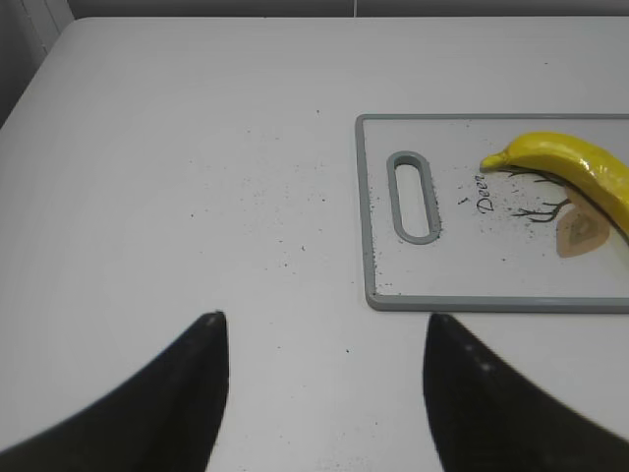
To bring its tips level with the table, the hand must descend 21.9 cm.
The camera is 33.4 cm above the table.
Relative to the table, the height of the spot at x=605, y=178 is 3.2 cm.
